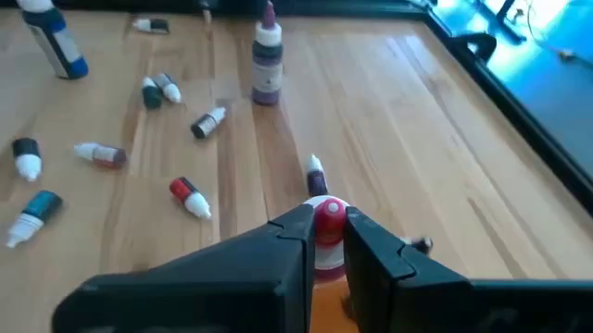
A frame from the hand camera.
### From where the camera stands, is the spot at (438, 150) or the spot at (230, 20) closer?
the spot at (438, 150)

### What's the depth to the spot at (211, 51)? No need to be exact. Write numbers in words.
forty-five centimetres

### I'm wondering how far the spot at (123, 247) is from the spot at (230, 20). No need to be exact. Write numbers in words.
forty-one centimetres

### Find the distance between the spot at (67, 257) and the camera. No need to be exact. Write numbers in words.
twenty-four centimetres

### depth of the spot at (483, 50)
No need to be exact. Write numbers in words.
fifty-two centimetres

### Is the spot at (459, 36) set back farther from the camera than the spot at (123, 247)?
yes

